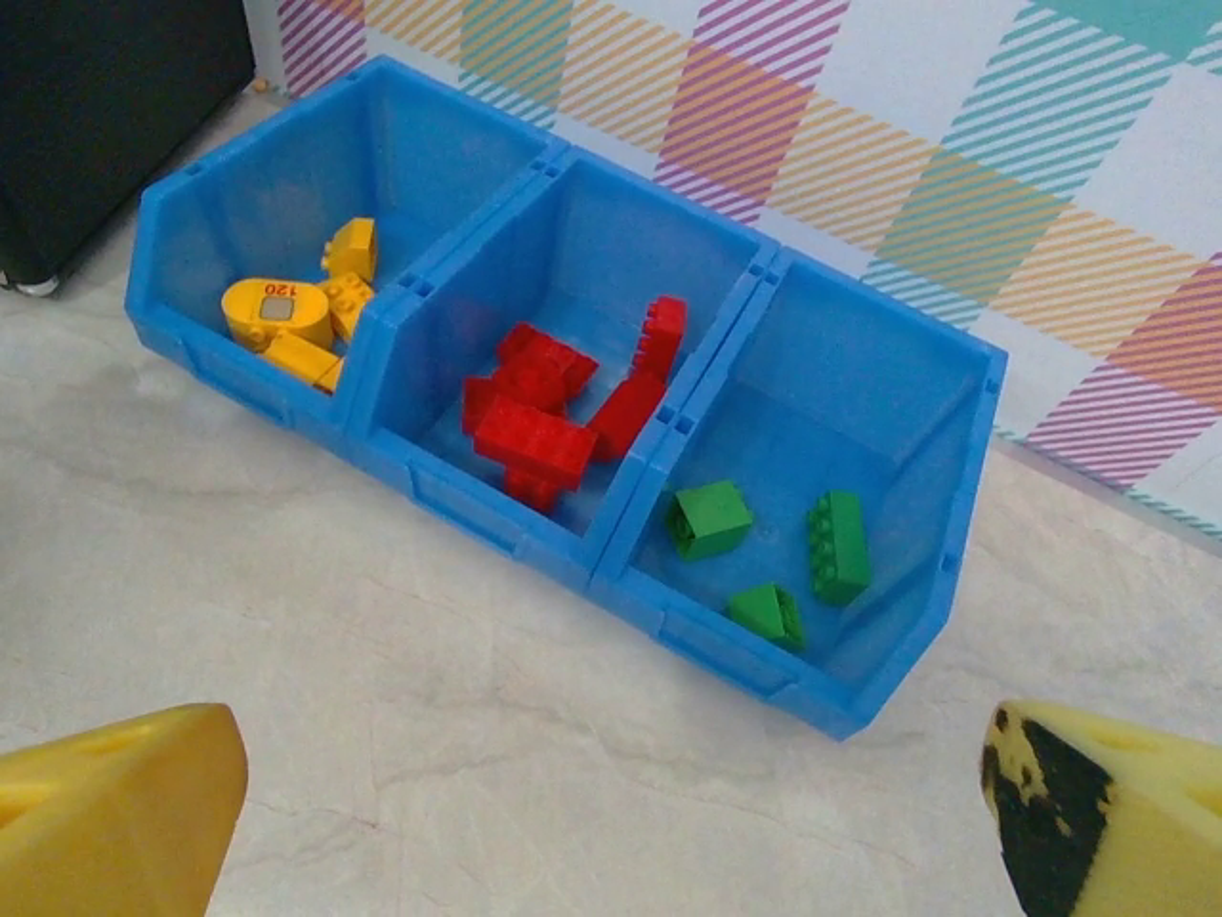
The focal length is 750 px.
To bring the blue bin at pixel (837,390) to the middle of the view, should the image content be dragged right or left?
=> left
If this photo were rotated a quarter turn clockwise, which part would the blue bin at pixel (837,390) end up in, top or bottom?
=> bottom
